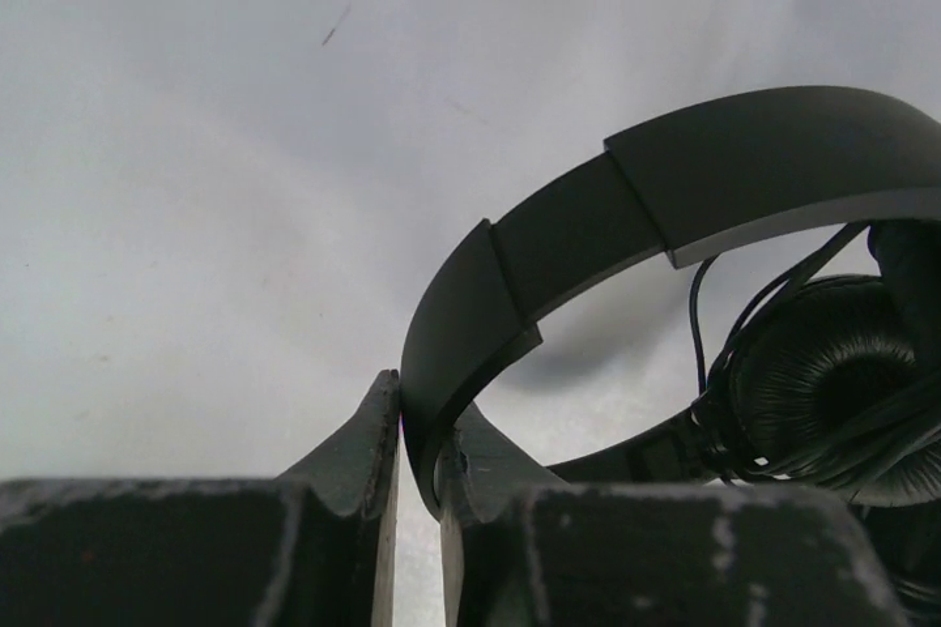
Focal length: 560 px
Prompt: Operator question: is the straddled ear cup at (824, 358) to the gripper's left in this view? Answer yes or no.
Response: No.

